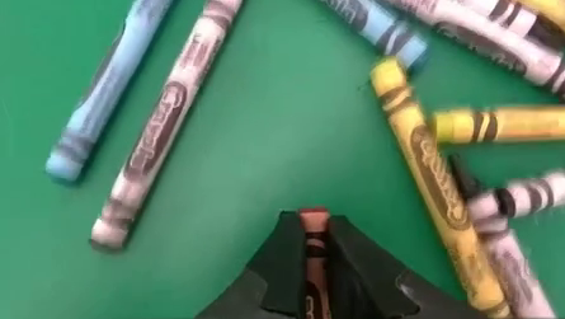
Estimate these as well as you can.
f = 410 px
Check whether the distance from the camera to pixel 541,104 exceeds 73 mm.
Yes.

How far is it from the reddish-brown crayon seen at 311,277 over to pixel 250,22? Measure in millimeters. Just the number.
59

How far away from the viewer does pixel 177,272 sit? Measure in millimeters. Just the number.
90

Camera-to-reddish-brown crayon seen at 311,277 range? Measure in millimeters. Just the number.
71

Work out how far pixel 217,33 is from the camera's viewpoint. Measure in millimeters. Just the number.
93

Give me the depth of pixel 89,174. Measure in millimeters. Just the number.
92

